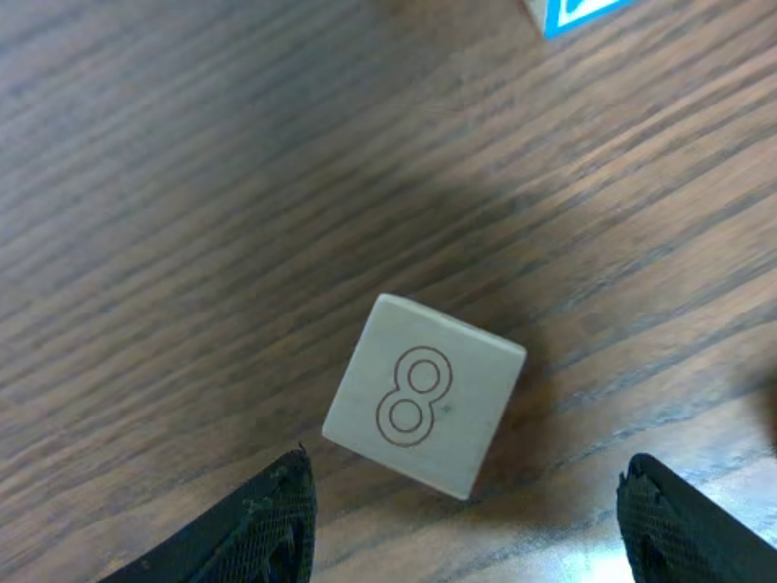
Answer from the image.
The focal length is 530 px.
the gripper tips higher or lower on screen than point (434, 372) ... lower
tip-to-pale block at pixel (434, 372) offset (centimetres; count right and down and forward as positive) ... (-0.5, -1.6, 1.0)
